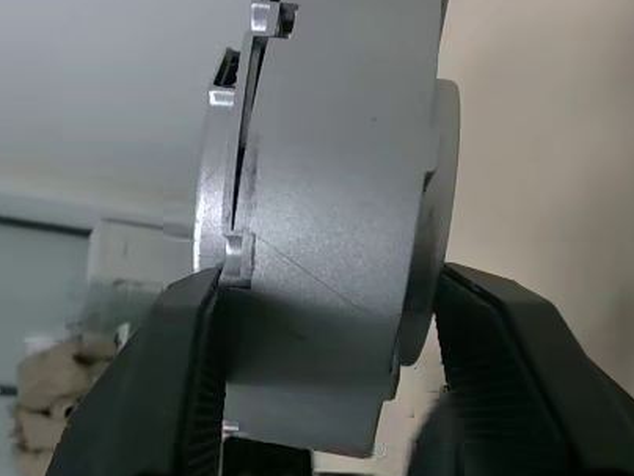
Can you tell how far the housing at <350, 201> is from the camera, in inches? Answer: Around 3.4 inches.
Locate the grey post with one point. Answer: I can't tell, because I don't see any grey post.
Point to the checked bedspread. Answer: I can't find the checked bedspread in this picture.
